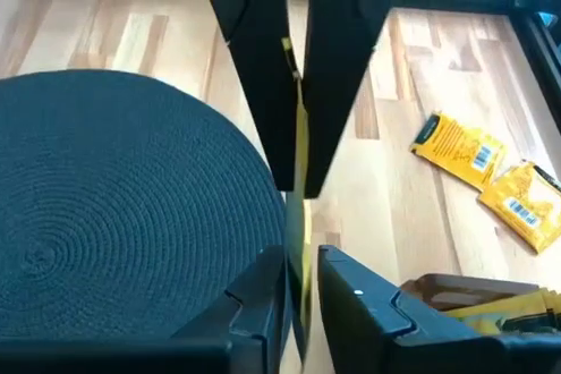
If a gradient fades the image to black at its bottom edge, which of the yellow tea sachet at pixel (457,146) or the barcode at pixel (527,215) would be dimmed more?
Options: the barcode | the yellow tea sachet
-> the barcode
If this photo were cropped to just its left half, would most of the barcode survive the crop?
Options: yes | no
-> no
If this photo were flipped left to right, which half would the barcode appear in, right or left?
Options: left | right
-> left
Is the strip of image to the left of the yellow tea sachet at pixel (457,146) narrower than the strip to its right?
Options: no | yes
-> no
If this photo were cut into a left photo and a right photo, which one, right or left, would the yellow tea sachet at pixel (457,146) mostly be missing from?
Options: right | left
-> left
